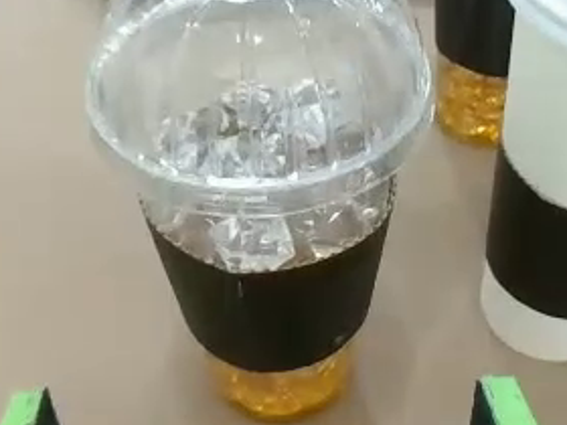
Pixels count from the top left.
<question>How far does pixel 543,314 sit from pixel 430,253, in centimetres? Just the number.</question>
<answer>7.6</answer>
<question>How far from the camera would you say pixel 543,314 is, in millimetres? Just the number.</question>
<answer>270</answer>
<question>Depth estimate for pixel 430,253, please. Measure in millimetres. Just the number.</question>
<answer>336</answer>
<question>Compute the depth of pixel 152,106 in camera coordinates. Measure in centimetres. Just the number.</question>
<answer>16.2</answer>
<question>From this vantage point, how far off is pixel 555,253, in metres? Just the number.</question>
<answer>0.242</answer>
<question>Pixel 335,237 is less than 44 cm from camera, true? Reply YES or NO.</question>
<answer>YES</answer>
